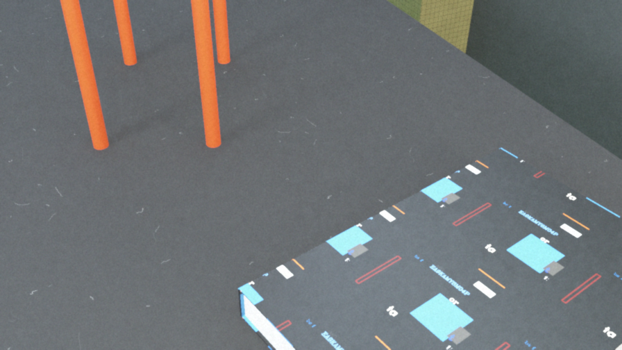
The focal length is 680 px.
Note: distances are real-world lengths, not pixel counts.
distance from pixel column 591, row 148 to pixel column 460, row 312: 237 mm
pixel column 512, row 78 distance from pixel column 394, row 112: 566 mm
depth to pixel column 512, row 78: 1081 mm
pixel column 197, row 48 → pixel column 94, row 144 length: 119 mm
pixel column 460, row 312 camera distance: 375 mm
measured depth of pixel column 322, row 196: 492 mm
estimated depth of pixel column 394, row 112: 582 mm
